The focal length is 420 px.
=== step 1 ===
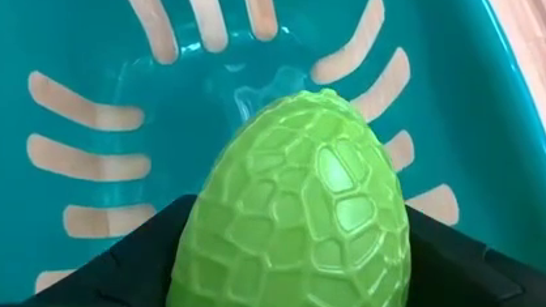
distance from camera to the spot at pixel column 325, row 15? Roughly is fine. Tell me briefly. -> The camera is 20 centimetres from the spot at pixel column 325, row 15.
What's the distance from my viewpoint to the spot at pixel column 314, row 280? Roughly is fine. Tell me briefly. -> It's about 7 centimetres away.
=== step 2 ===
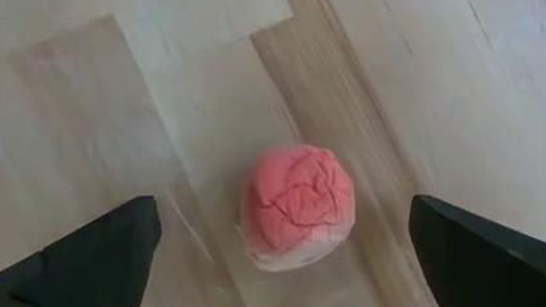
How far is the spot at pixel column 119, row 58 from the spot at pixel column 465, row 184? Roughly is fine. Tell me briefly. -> About 10 centimetres, straight-line.
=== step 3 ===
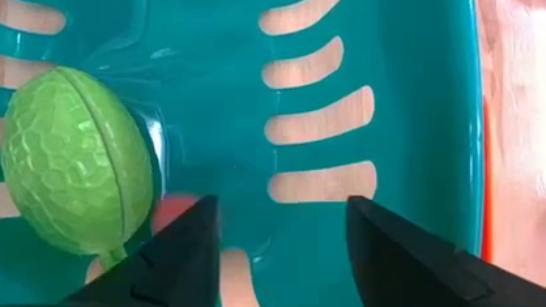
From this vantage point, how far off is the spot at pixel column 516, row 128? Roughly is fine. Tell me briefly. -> Roughly 22 centimetres from the viewpoint.
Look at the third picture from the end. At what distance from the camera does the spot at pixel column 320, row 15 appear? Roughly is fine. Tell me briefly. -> The camera is 21 centimetres from the spot at pixel column 320, row 15.
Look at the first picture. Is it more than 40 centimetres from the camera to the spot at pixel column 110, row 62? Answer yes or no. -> no
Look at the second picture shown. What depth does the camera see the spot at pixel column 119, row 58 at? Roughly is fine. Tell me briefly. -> Maybe 11 centimetres.
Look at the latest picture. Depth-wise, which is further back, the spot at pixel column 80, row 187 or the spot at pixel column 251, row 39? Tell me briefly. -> The spot at pixel column 251, row 39, I'd say.
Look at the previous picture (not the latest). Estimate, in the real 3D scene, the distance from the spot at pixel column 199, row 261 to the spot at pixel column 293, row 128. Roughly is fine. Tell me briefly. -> I get 4 centimetres.
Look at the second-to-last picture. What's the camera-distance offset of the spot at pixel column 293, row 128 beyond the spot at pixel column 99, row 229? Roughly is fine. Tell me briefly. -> The spot at pixel column 293, row 128 is 3 centimetres farther back.
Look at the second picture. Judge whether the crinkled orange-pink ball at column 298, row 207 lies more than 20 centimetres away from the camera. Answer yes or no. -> no
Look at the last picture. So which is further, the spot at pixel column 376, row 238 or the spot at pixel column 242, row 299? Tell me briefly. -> The spot at pixel column 242, row 299 is further.
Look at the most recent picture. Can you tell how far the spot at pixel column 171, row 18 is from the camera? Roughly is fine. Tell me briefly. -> Roughly 19 centimetres.
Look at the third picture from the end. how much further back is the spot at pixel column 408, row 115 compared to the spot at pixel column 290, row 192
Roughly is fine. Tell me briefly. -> The spot at pixel column 408, row 115 is farther by 9 centimetres.
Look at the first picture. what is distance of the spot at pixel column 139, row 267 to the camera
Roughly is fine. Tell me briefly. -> 7 centimetres.
